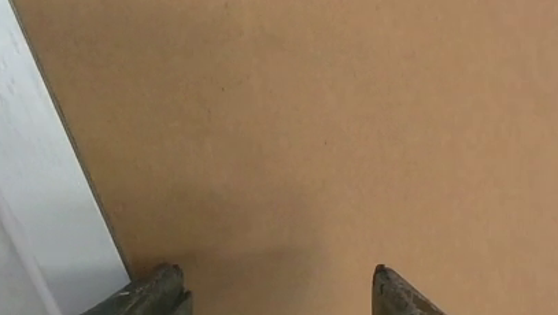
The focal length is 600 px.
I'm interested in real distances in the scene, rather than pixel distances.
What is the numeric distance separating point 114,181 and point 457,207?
5.37 inches

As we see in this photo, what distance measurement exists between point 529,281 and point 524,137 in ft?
0.227

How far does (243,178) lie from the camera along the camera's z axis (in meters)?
0.178

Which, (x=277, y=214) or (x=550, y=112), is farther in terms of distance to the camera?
(x=550, y=112)

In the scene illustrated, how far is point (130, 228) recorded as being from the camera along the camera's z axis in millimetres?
160

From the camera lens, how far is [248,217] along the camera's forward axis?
18.0 centimetres

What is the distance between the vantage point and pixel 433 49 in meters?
0.212

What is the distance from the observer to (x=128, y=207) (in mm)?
159

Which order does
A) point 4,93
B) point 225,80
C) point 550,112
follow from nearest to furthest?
point 4,93, point 225,80, point 550,112

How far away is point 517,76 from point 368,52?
8.0 centimetres

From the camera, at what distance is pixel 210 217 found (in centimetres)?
17.3

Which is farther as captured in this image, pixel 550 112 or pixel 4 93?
pixel 550 112

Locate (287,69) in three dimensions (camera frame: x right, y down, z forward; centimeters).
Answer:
(0.3, -2.6, 18.1)

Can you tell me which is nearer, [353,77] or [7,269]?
[7,269]

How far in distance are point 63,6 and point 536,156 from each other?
0.655ft

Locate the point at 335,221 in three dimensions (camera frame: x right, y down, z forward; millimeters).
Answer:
(19, 22, 199)

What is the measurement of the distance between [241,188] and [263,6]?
5.3 centimetres

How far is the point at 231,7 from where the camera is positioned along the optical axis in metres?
0.168

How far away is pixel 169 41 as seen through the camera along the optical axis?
0.160 m

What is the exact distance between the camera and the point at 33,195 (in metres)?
0.147

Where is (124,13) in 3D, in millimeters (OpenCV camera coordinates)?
(-38, -36, 153)

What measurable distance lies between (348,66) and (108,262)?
3.75 inches

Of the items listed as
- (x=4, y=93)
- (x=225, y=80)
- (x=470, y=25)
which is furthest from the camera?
(x=470, y=25)
